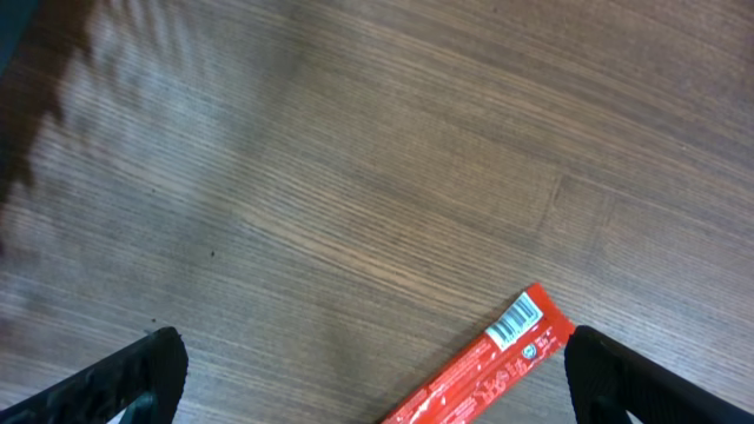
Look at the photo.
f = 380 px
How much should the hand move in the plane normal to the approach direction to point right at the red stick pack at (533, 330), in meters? 0.09 to the right, 0.08 down
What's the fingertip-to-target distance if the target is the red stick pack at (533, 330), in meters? 0.15
